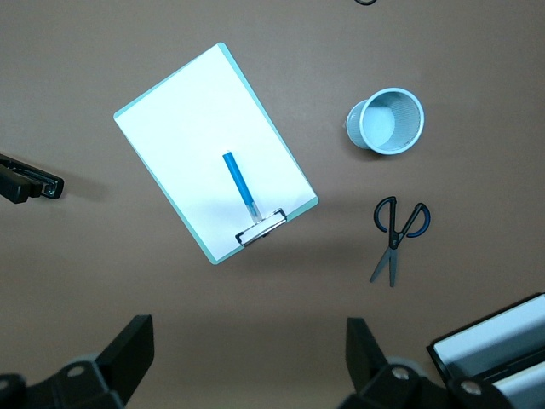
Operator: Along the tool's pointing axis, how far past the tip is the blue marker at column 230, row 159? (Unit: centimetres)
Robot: 39.6 centimeters
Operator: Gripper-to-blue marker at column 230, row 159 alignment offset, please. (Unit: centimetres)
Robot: Left by 5.9 centimeters, up by 9.1 centimeters
